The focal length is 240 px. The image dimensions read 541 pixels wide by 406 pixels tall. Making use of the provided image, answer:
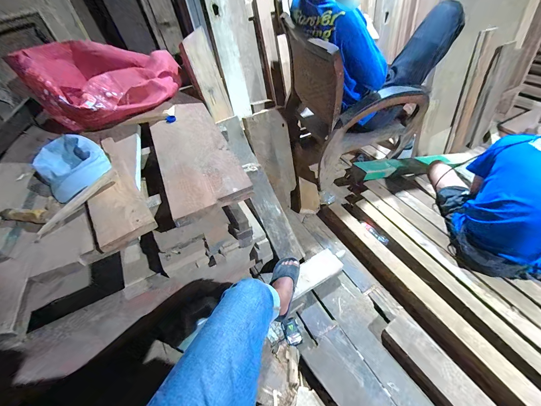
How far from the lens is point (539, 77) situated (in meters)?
1.837

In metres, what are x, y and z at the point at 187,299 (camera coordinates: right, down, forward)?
(-0.357, 0.414, 1.021)

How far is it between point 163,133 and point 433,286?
127.1 centimetres

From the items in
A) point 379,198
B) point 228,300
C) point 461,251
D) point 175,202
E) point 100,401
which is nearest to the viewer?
point 228,300

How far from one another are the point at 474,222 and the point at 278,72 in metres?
1.369

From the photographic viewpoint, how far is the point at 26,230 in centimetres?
56.7

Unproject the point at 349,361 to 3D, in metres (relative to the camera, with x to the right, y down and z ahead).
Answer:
(0.305, 0.614, 0.921)

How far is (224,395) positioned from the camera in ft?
1.394

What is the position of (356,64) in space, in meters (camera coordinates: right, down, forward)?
(0.344, -0.554, 0.949)

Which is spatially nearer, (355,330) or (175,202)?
(175,202)

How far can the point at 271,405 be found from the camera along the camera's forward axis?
33.83 inches

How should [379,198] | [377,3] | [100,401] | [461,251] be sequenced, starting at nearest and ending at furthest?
[100,401] → [461,251] → [379,198] → [377,3]

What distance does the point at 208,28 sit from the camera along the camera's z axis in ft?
3.226

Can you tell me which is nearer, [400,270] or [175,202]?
[175,202]

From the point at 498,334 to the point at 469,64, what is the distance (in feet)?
4.352

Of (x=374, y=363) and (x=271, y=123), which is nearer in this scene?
(x=374, y=363)

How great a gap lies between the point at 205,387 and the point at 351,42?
111.6cm

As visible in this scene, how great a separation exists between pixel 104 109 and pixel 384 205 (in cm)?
127.9

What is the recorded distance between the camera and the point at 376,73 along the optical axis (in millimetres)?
984

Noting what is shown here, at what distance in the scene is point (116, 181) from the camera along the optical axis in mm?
632

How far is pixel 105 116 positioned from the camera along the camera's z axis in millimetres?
773

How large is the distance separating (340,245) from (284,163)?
1.795 feet

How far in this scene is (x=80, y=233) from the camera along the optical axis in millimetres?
568
